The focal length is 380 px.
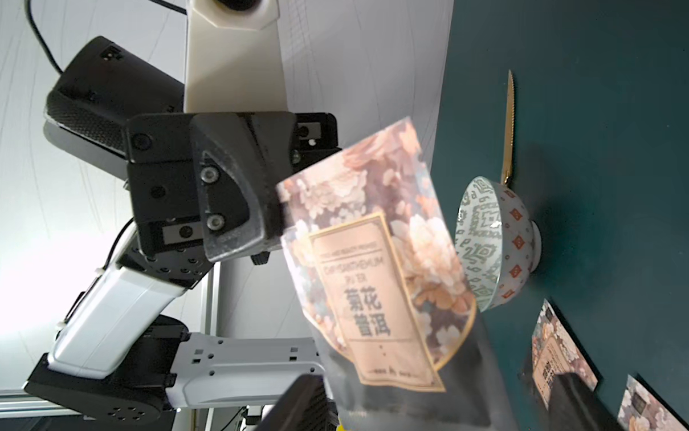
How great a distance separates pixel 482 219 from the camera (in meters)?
0.375

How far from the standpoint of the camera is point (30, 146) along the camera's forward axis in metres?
0.770

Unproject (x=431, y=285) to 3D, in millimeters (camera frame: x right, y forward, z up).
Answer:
(22, 92, -16)

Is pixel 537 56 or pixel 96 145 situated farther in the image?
pixel 537 56

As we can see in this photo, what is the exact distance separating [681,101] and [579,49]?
116mm

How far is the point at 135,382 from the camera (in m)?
0.465

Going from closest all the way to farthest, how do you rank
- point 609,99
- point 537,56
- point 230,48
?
point 230,48, point 609,99, point 537,56

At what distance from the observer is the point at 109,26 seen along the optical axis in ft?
2.364

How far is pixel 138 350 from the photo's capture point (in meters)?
0.466

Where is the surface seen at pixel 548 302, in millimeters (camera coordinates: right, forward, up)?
(170, 295, -68)

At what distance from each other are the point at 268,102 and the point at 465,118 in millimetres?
402

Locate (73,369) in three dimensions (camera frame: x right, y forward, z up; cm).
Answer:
(-24.6, 44.2, -13.2)

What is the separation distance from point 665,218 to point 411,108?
58.2cm

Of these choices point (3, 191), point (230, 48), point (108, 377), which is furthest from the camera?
point (3, 191)

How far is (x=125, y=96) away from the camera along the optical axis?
250 millimetres

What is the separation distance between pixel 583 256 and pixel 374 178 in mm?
236

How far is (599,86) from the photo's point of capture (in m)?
0.250

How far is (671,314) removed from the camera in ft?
0.602

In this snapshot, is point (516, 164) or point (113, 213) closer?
point (516, 164)

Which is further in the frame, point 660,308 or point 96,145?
point 96,145

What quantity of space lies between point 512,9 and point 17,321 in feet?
3.181

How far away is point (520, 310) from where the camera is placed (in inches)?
13.35

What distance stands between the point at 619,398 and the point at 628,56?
8.31 inches
